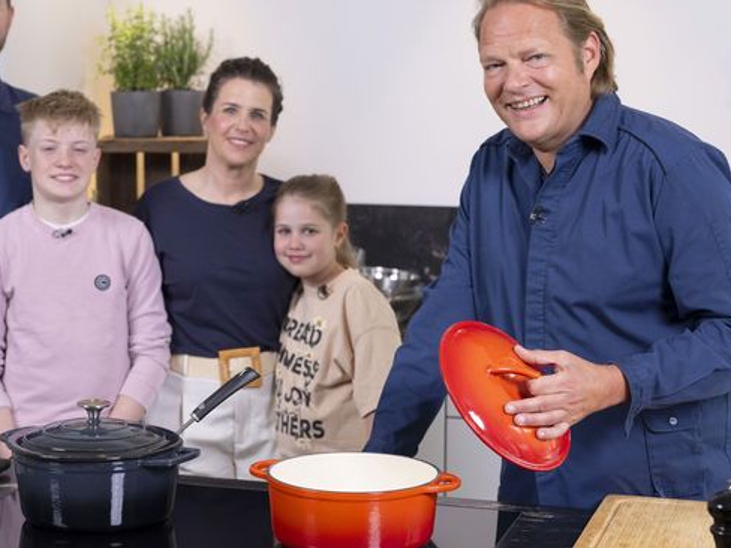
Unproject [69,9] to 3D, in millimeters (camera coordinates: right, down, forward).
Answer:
(-822, -735, 3721)

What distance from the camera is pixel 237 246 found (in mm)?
2798

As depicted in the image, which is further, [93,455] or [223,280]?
[223,280]

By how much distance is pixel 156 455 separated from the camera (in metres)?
1.70

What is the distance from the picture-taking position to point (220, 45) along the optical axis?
3.91 m

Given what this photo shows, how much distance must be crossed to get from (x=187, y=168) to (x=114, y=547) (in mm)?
2257

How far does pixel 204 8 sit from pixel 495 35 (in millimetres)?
2130

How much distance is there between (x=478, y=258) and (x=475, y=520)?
0.47 metres

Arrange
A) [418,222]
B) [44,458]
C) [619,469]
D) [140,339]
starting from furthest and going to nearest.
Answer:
[418,222], [140,339], [619,469], [44,458]

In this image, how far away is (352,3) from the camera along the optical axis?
3.84 meters

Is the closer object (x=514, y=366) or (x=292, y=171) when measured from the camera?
(x=514, y=366)

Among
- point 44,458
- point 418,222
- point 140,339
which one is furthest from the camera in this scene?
point 418,222

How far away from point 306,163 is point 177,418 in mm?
1268

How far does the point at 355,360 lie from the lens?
2.73 m

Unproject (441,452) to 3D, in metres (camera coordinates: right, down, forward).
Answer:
(0.19, 0.44, 3.37)

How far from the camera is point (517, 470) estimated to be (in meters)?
2.10

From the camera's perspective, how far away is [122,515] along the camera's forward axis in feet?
5.58

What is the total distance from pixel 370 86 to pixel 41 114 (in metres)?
1.42

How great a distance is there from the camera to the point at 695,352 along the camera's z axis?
1.81 m

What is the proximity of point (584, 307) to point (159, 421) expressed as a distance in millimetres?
1189

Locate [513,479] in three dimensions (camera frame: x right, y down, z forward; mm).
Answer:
(228, 319, 2109)

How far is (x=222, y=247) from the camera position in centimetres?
279
